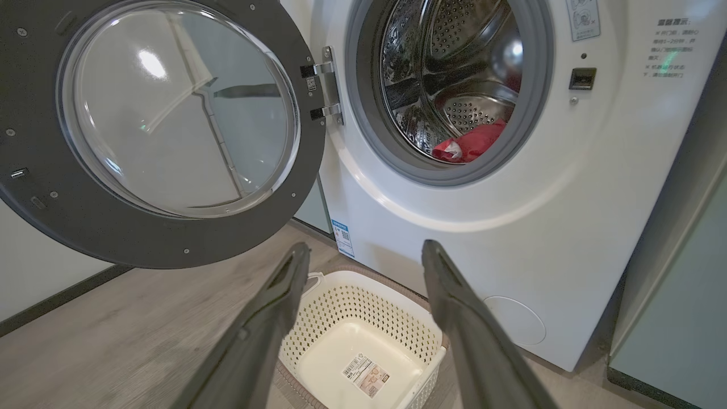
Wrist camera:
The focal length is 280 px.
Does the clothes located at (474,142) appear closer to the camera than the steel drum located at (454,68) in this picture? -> yes
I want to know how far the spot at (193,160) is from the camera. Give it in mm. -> 442
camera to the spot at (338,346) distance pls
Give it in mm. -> 586
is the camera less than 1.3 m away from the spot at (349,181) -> yes
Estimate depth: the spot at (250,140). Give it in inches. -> 19.0
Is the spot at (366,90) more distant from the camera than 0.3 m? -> yes
